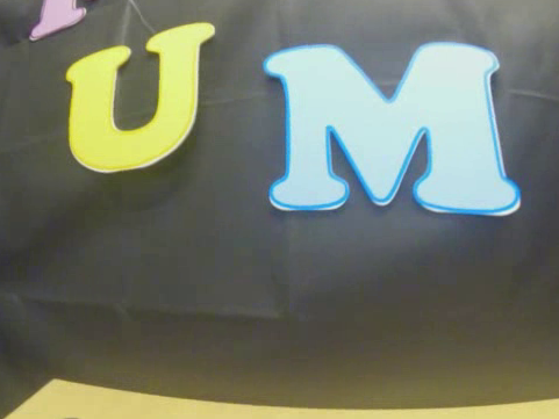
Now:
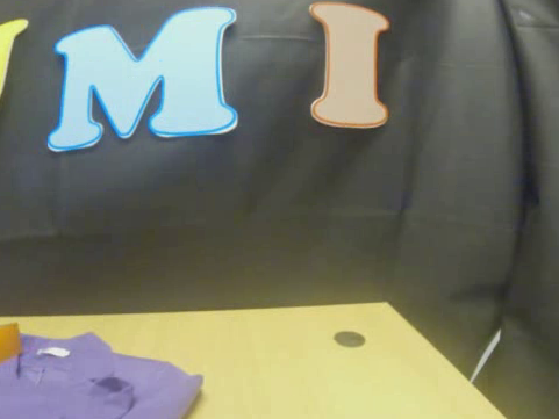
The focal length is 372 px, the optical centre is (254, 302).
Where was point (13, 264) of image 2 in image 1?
[211, 342]
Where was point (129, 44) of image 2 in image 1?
[371, 76]
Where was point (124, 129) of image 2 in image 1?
[380, 193]
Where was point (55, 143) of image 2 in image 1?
[280, 198]
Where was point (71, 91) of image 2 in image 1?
[298, 129]
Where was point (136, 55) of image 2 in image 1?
[385, 92]
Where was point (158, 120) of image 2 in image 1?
[424, 187]
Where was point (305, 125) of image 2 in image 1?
out of view
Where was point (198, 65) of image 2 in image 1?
[467, 120]
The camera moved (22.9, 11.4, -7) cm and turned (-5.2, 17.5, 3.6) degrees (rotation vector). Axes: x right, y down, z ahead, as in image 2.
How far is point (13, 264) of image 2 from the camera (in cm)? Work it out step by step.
Match in image 1: (211, 342)
Lens distortion: too large to triangulate
Depth ≈ 60.3 cm
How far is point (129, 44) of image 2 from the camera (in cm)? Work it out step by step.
Match in image 1: (371, 76)
Lens distortion: too large to triangulate
Depth ≈ 46.6 cm
